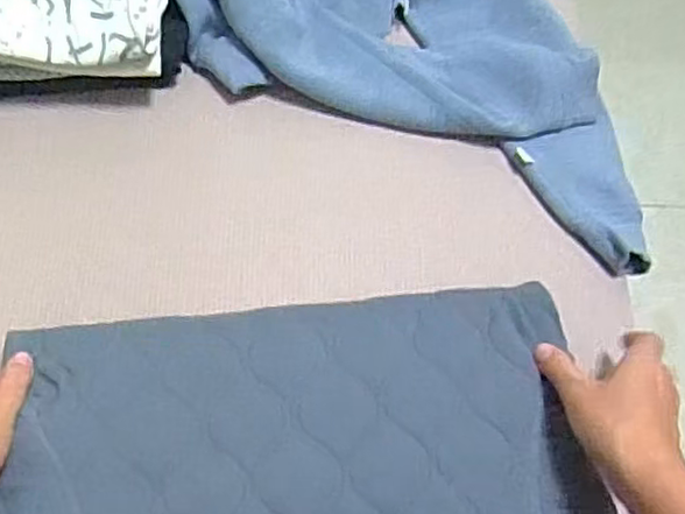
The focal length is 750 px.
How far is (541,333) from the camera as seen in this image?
553 mm

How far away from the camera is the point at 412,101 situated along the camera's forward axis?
66.3 centimetres

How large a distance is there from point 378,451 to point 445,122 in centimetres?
30.6

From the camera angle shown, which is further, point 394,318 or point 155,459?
point 394,318

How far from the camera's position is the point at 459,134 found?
0.66 m

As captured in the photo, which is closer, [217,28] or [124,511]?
[124,511]

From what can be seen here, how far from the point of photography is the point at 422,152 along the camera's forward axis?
0.67 meters

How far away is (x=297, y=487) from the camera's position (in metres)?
0.47

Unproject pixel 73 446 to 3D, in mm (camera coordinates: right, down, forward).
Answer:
(-173, 122, 465)

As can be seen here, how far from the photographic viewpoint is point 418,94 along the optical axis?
0.66 meters

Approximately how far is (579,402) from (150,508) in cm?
27.7

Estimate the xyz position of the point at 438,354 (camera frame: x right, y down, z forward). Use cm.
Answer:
(6.6, 6.9, 52.9)

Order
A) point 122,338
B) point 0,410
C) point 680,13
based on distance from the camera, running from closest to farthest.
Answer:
point 0,410, point 122,338, point 680,13

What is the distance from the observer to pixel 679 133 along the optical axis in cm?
181.5

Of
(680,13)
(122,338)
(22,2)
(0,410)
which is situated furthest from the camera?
(680,13)

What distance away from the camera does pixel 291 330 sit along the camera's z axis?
0.51m

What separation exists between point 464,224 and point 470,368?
16.9 cm

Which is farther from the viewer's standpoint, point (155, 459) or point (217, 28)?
point (217, 28)

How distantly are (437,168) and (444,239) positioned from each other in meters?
0.06

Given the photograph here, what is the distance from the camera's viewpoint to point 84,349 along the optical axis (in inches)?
20.02

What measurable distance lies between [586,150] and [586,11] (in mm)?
1302

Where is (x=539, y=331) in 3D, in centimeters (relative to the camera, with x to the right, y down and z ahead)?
(14.1, 5.4, 55.4)

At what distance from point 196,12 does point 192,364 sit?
1.062 ft
